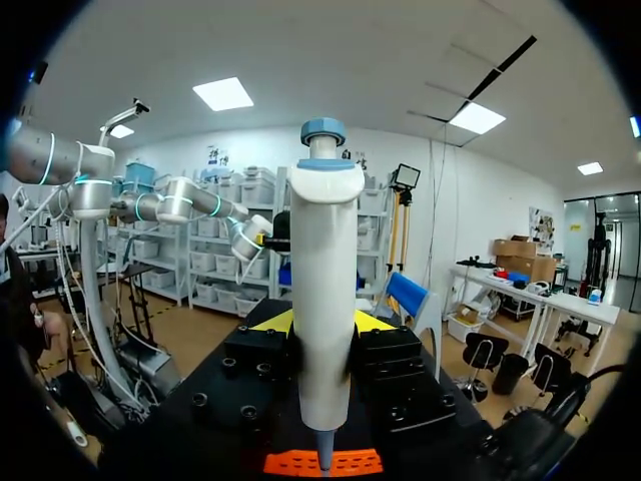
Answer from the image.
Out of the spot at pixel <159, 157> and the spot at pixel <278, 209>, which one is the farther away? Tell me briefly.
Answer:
The spot at pixel <159, 157> is further away.
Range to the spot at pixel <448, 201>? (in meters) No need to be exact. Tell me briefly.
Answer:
I'd say 2.7 m.
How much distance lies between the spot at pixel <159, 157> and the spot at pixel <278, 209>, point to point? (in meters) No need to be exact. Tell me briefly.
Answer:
That's roughly 2.8 m.
